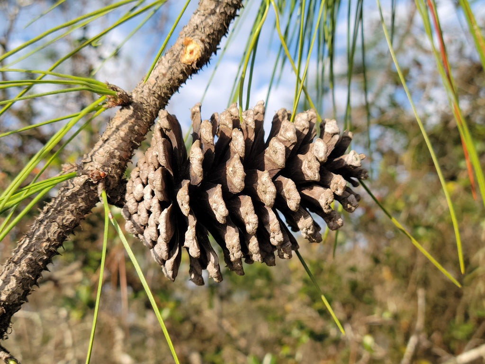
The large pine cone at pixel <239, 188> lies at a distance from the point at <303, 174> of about 1.3 inches.
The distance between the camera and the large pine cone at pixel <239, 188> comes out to 7.8 inches.
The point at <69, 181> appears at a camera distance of 8.0 inches.
